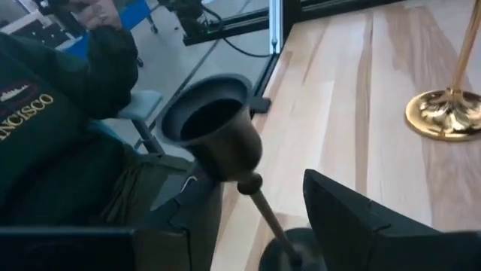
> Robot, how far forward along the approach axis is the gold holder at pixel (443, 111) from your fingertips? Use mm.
Looks like 118mm.
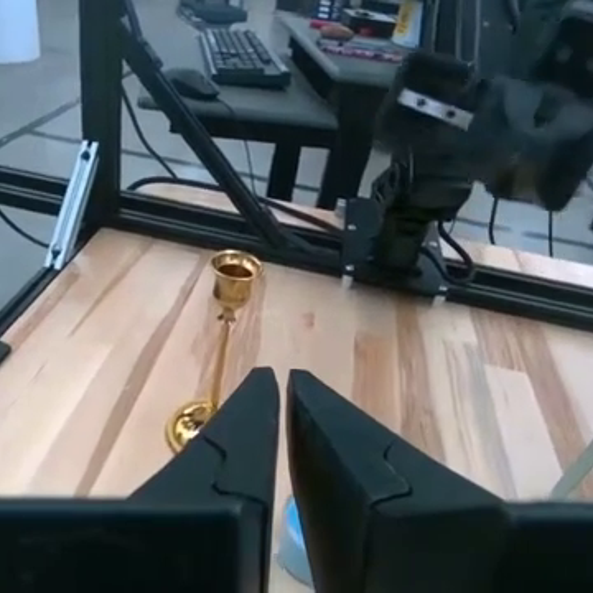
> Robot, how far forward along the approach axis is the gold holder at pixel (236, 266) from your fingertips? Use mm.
Looks like 226mm.
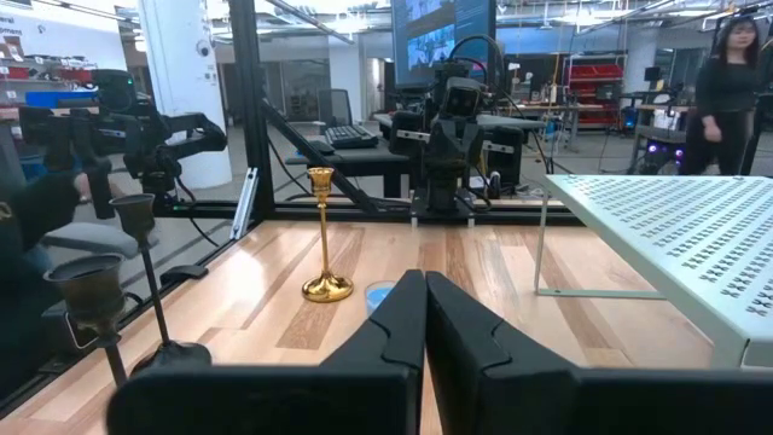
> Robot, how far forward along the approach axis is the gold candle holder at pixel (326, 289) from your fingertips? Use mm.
Looks like 336mm.
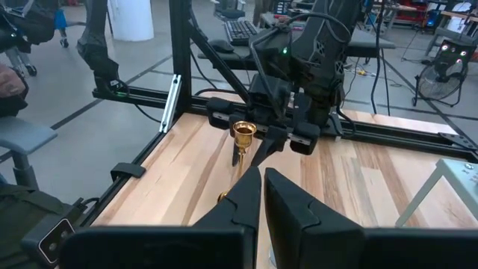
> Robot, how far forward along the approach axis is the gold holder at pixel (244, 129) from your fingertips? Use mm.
Looks like 224mm.
